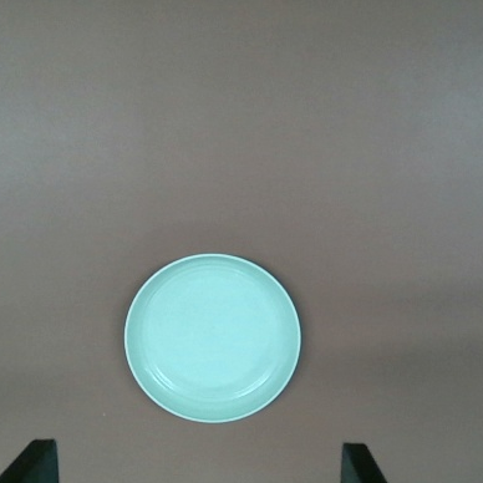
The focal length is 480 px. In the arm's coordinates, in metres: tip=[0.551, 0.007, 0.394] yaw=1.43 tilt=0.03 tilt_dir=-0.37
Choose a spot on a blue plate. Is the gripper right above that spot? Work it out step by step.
Blue plate: pixel (212, 326)
Going straight down, the gripper lands at: (225, 281)
Gap right in the picture ≈ -0.017 m
Gap up in the picture ≈ -0.054 m
Picture right, in the arm's axes = (cos(yaw), sin(yaw)) = (cos(1.43), sin(1.43)) = (0.140, 0.990)
Picture up, in the arm's axes = (-sin(yaw), cos(yaw)) = (-0.990, 0.140)
Move = gap right · picture right + gap up · picture up = -0.017 · (0.140, 0.990) + (-0.054) · (-0.990, 0.140) = (0.051, -0.024) m
New position = tip + move = (0.551, 0.007) + (0.051, -0.024) = (0.602, -0.017) m
Length of the move = √(0.051² + (-0.024)²) = 0.056 m
Lined up (within 0.02 m)? 0.056 ≥ 0.02, so no
